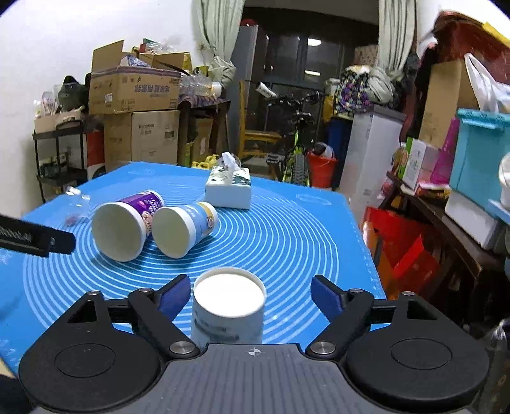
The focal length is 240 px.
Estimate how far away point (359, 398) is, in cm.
3.8
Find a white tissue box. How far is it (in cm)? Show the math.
Pixel: (223, 191)
Endpoints: (205, 185), (251, 189)
Span in the image = sqrt((251 - 205)**2 + (189 - 185)**2) = 46 px
Actual span ~ 8.7 cm
Distance = focal length * actual span / span in the image = 240 * 8.7 / 46 = 45.4 cm
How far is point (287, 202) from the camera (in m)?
0.536
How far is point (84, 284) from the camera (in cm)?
22.8
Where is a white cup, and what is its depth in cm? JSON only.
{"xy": [229, 296], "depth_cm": 15.4}
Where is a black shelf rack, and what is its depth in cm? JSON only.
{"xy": [73, 174], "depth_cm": 96.6}
